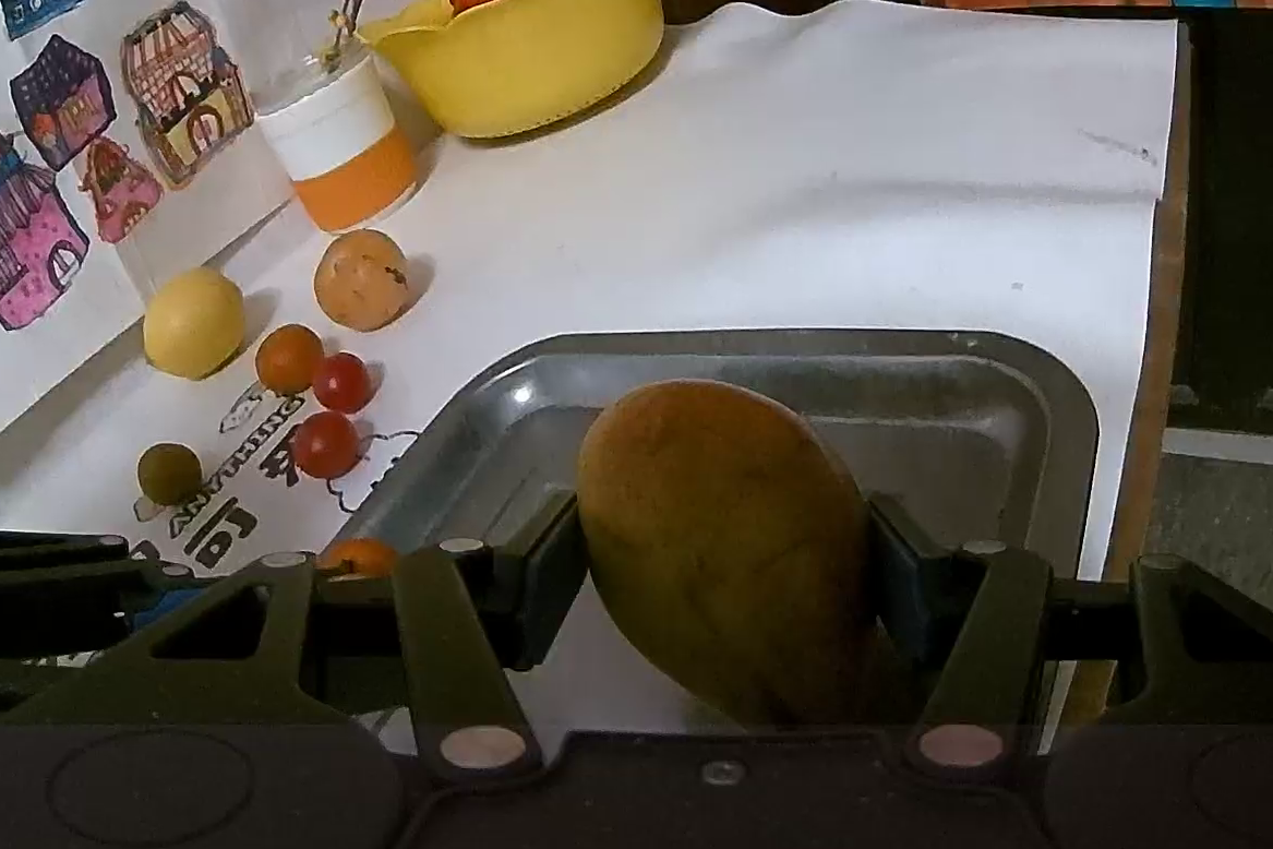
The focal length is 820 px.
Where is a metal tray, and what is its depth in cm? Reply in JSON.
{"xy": [972, 428], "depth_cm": 19.8}
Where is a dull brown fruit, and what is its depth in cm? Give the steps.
Location: (723, 526)
Endpoints: (599, 590), (867, 529)
Span in the image = sqrt((867 - 599)^2 + (590 - 529)^2) = 275 px
Actual span ≈ 4.2 cm
Depth = focal length * actual span / span in the image = 820 * 4.2 / 275 = 12.5 cm
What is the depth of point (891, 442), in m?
0.206
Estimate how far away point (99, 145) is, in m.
0.356
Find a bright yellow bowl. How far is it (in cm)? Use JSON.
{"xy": [541, 54], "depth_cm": 44.5}
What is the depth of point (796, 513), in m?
0.116
